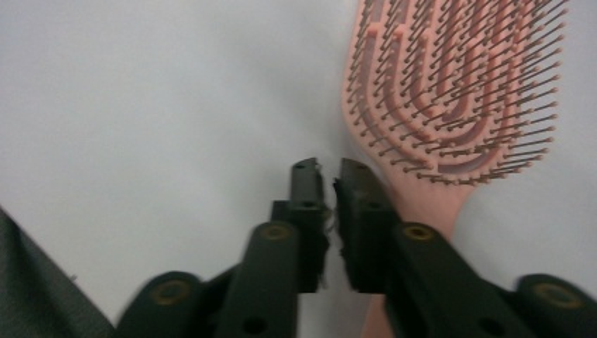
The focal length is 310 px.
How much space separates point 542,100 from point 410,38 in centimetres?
6.6

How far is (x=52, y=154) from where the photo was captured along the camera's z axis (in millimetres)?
127

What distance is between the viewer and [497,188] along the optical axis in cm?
12.8

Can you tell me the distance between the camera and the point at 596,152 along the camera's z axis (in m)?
0.129

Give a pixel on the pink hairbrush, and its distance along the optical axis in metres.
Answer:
[451,90], 0.114 metres

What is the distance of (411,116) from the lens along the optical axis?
113mm

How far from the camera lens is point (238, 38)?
0.131 meters

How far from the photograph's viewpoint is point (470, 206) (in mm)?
127

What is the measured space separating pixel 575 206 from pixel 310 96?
0.121 meters

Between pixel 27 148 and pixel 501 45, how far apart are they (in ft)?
0.651

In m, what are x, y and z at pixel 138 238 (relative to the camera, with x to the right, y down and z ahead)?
(-0.065, 0.028, 0.125)

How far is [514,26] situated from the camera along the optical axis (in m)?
0.121

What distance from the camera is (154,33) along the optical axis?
13.1 centimetres

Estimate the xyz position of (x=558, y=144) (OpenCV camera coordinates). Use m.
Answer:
(0.111, -0.011, 0.129)

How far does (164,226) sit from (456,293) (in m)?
0.110
